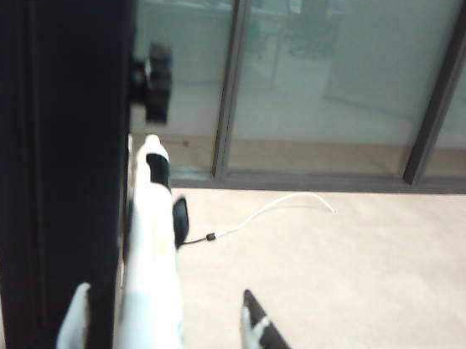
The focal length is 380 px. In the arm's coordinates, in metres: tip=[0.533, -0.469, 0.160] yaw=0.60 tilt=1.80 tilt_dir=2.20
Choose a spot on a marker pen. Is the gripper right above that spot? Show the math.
Marker pen: at (152, 265)
Going straight down, the gripper lands at: (167, 295)
Gap right in the image ≈ -0.005 m
Gap up in the image ≈ 0.006 m
Image right, in the arm's axes = (cos(yaw), sin(yaw)) = (cos(0.60), sin(0.60)) = (0.825, 0.565)
Image up, in the arm's axes = (-sin(yaw), cos(yaw)) = (-0.565, 0.825)
Move = gap right · image right + gap up · image up = -0.005 · (0.825, 0.565) + 0.006 · (-0.565, 0.825) = (-0.008, 0.002) m
New position = tip + move = (0.533, -0.469) + (-0.008, 0.002) = (0.525, -0.467) m
Length of the move = √((-0.008)² + 0.002²) = 0.008 m
Lined up (within 0.02 m)? 0.008 < 0.02, so yes
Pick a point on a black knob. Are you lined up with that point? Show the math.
Black knob: at (152, 91)
Going straight down, the gripper lands at: (167, 295)
Gap right in the image ≈ -0.009 m
Gap up in the image ≈ 0.011 m
Image right, in the arm's axes = (cos(yaw), sin(yaw)) = (cos(0.60), sin(0.60)) = (0.825, 0.565)
Image up, in the arm's axes = (-sin(yaw), cos(yaw)) = (-0.565, 0.825)
Move = gap right · image right + gap up · image up = -0.009 · (0.825, 0.565) + 0.011 · (-0.565, 0.825) = (-0.014, 0.004) m
New position = tip + move = (0.533, -0.469) + (-0.014, 0.004) = (0.519, -0.465) m
Length of the move = √((-0.014)² + 0.004²) = 0.015 m
Lined up (within 0.02 m)? 0.015 < 0.02, so yes
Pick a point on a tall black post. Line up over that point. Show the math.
Tall black post: at (56, 139)
Going straight down, the gripper lands at: (167, 295)
Gap right in the image ≈ -0.028 m
Gap up in the image ≈ 0.001 m
Image right, in the arm's axes = (cos(yaw), sin(yaw)) = (cos(0.60), sin(0.60)) = (0.825, 0.565)
Image up, in the arm's axes = (-sin(yaw), cos(yaw)) = (-0.565, 0.825)
Move = gap right · image right + gap up · image up = -0.028 · (0.825, 0.565) + 0.001 · (-0.565, 0.825) = (-0.024, -0.015) m
New position = tip + move = (0.533, -0.469) + (-0.024, -0.015) = (0.509, -0.484) m
Length of the move = √((-0.024)² + (-0.015)²) = 0.028 m
Already lined up (within 0.02 m)? 0.028 ≥ 0.02, so no
